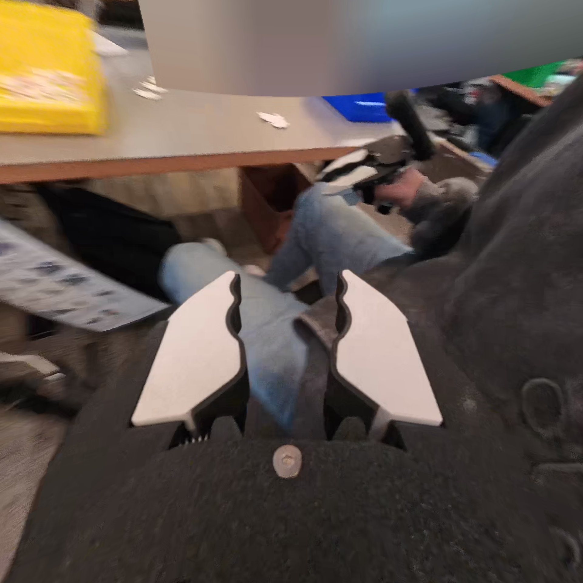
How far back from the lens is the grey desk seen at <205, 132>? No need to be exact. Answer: 21 inches
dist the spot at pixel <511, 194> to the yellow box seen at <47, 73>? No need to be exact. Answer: 35 inches
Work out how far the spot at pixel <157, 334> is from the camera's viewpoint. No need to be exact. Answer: 3 inches
